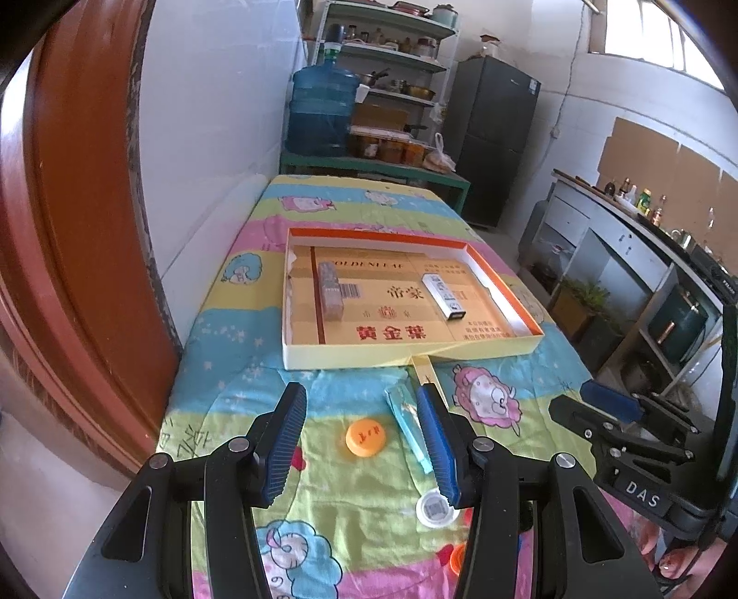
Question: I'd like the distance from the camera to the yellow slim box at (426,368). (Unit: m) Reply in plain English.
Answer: It's about 0.254 metres away.

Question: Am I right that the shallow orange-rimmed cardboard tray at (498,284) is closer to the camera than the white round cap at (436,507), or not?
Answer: no

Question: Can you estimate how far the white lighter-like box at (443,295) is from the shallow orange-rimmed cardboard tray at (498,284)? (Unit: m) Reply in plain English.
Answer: My estimate is 0.105 metres.

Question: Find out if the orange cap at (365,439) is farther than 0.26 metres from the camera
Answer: no

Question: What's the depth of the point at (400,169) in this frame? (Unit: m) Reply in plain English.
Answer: Somewhere near 1.047 metres.

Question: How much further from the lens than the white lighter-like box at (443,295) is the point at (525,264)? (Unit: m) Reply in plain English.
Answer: 1.212 metres, approximately.

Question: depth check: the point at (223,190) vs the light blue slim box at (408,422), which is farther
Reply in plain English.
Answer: the point at (223,190)

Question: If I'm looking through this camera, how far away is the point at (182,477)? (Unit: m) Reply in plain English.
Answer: Its depth is about 0.063 metres.

